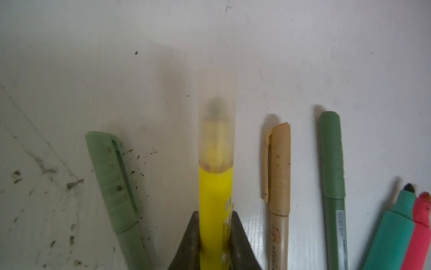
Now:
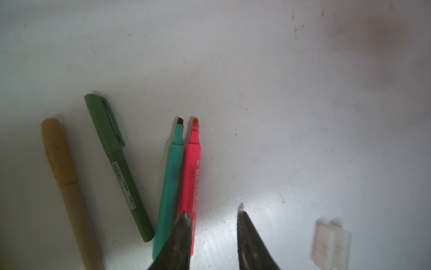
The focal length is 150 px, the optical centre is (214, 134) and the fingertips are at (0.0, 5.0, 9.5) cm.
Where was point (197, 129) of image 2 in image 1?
[429, 207]
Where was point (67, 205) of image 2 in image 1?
[280, 240]
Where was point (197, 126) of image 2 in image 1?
[429, 203]
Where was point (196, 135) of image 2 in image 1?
[427, 215]
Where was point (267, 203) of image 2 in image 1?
out of view
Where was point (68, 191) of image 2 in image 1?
[285, 223]
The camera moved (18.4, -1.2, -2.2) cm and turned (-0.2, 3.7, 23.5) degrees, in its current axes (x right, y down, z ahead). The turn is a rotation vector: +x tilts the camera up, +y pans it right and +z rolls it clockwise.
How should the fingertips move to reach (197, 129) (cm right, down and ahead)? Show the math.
In image 1: (429, 207)
Lens distortion: small
Corrected for the turn = (429, 207) rotated by (0.2, -3.7, -23.5) degrees = (412, 118)
Shift in x = 412 − 197 = 215 px
Pixels from centre = 412 − 214 = 198 px
Depth = (focal length × move right − pixels from centre × move ahead) / shift = (150 × 18.4 − 198 × (-2.2)) / 215 = (2760 − (-435.6)) / 215 = 3195.6 / 215 = 14.9 cm
Right of the camera = (x − centre x) × depth / focal length = (197 − 214) × 14.9 / 150 = -1.7 cm
Down from the camera = (y − centre y) × depth / focal length = (129 − 134) × 14.9 / 150 = -0.5 cm
Offset = (right, down, depth) − fingertips = (-1.7, -0.5, 14.9) − (0.0, 5.0, 9.5) = (-1.7, -5.5, 5.4) cm
Is that point where the fingertips would close? no
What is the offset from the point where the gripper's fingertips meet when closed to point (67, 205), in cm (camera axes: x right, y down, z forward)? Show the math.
In image 1: (280, 240)
Lens distortion: small
Corrected for the turn = (280, 240) rotated by (0.2, -3.7, -23.5) degrees = (304, 204)
Shift in x = 304 − 67 = 237 px
Pixels from centre = 304 − 214 = 90 px
Depth = (focal length × move right − pixels from centre × move ahead) / shift = (150 × 18.4 − 90 × (-2.2)) / 237 = (2760 − (-198)) / 237 = 2958 / 237 = 12.5 cm
Right of the camera ≈ -12.3 cm
Down from the camera ≈ 5.6 cm
Offset = (right, down, depth) − fingertips = (-12.3, 5.6, 12.5) − (0.0, 5.0, 9.5) = (-12.3, 0.6, 3.0) cm
Is that point where the fingertips would close? no
